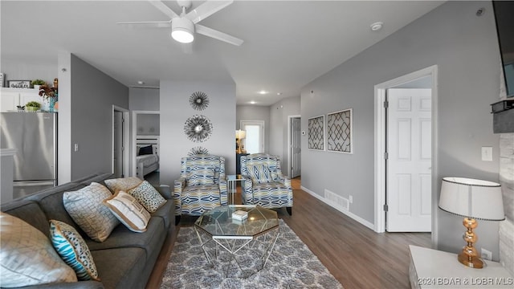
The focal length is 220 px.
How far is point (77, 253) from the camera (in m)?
1.170
